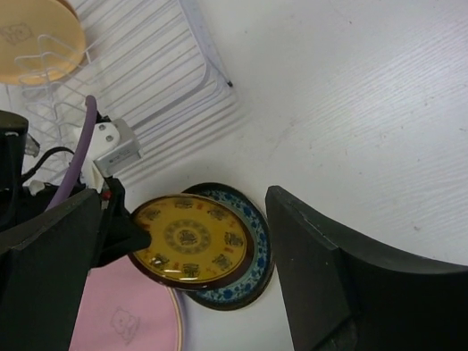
Q: When the pink plate at (x=128, y=320) is dragged toward the photo's centre, which side of it trails, right or left?
A: left
Q: If the goal is to get the dish rack at (x=152, y=70) farther from the photo's vertical midline, should I tap its left or right side?
A: right
